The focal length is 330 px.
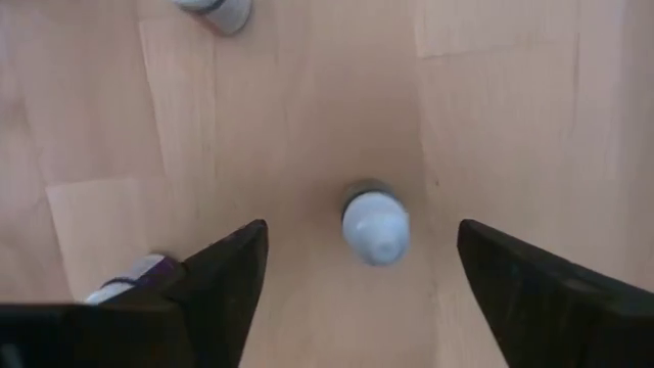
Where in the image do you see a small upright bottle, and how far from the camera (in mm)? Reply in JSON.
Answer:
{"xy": [375, 225], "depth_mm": 84}

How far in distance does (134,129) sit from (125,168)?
15 millimetres

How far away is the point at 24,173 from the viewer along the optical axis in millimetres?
122

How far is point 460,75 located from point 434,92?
10 millimetres

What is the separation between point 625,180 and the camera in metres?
0.12

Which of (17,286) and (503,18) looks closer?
(503,18)

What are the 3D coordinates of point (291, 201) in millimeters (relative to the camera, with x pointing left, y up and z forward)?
(13, -6, 121)

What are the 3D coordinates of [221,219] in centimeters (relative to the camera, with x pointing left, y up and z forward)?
(3.9, -1.3, 12.3)

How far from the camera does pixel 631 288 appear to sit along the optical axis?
0.201 ft

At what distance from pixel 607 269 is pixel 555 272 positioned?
3.12 inches

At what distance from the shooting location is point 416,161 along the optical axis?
0.12 m

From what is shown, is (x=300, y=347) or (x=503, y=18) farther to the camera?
(x=300, y=347)

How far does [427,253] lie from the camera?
122 mm

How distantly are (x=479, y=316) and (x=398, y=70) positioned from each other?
0.316 ft

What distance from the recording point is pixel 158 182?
12.1cm

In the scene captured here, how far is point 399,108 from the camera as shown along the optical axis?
0.375ft

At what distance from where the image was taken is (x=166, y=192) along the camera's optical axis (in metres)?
0.12
